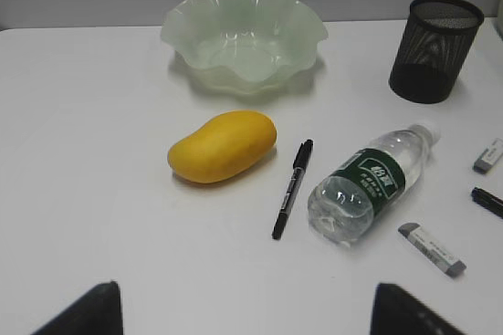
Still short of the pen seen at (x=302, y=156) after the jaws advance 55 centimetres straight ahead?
Nope
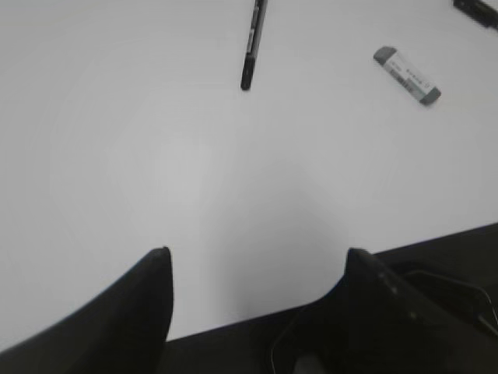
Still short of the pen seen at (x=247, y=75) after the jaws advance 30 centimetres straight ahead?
Nope
